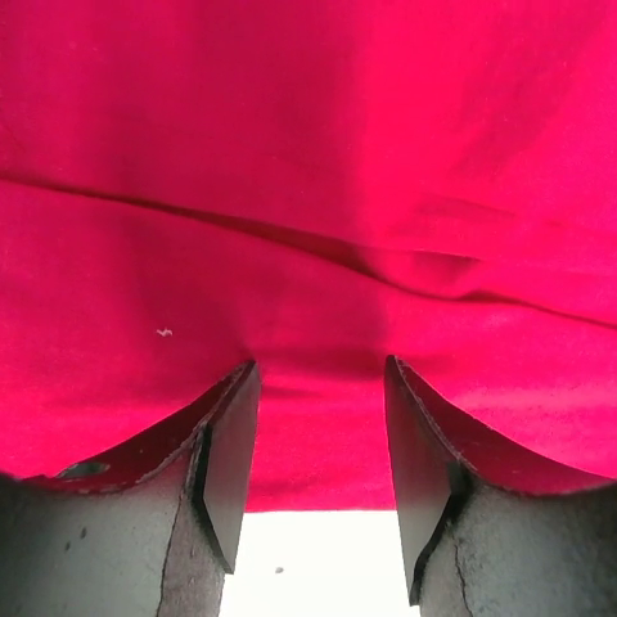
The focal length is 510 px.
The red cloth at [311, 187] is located 5.5 cm from the end effector's fingertips.
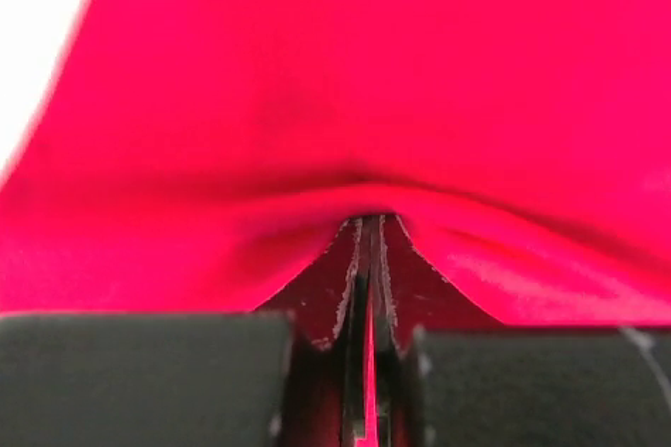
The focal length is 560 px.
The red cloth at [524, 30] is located 6.2 cm from the end effector's fingertips.
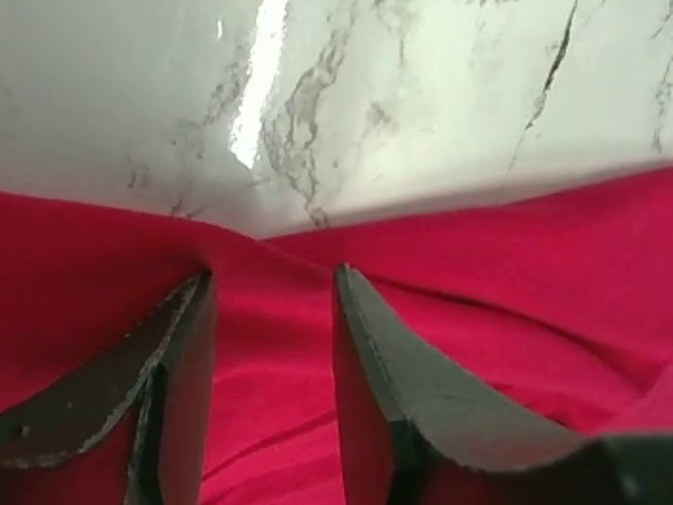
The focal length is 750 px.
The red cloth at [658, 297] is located 17.6 cm from the end effector's fingertips.
